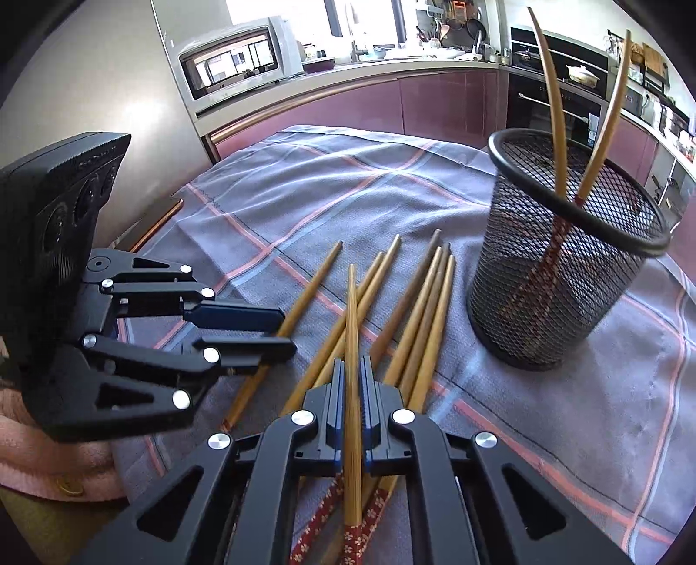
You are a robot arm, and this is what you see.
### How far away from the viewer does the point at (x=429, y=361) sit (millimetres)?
~130 mm

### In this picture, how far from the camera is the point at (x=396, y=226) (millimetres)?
~199 mm

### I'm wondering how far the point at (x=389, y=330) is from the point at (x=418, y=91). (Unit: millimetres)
~1149 mm

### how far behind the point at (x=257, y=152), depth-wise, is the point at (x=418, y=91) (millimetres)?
~481 mm

